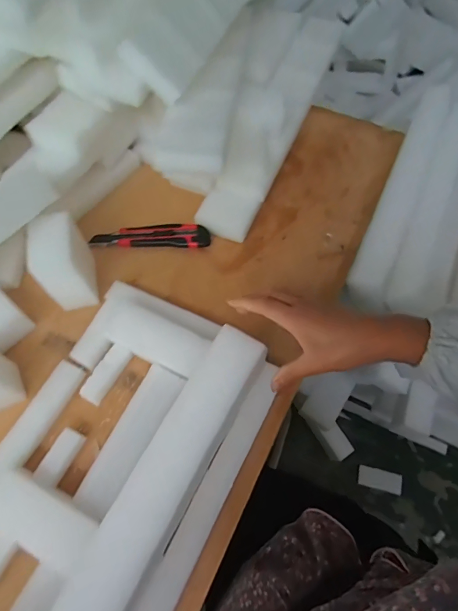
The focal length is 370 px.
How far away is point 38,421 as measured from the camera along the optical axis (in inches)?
17.24

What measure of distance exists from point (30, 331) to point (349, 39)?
145.2cm

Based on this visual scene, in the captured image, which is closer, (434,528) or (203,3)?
(203,3)

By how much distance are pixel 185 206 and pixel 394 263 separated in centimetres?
36.0

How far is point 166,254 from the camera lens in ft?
1.862

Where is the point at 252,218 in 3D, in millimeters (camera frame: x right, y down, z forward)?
(37, -135, 580)

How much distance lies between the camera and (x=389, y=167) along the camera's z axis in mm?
641

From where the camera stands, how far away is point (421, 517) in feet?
3.208

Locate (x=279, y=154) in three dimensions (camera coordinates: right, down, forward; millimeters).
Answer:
(82, -244, 602)

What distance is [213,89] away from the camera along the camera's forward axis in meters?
0.473

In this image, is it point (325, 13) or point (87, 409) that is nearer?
point (87, 409)

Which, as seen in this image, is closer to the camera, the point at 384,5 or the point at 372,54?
the point at 384,5

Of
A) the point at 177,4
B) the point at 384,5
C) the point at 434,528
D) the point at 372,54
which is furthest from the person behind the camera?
the point at 372,54

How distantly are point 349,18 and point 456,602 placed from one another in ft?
5.225

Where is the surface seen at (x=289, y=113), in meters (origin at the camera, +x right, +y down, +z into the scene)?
(0.097, -0.307, 0.598)

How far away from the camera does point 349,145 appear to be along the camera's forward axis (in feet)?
2.226

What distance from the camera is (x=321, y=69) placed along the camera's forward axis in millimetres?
674

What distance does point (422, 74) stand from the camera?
4.509ft

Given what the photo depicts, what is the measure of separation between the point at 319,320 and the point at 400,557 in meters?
0.218

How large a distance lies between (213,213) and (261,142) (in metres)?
0.127

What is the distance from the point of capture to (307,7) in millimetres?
1398

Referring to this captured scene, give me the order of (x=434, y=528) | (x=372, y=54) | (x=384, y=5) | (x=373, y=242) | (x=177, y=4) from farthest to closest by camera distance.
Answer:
(x=372, y=54) → (x=384, y=5) → (x=434, y=528) → (x=373, y=242) → (x=177, y=4)

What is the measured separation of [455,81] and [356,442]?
128.9 cm
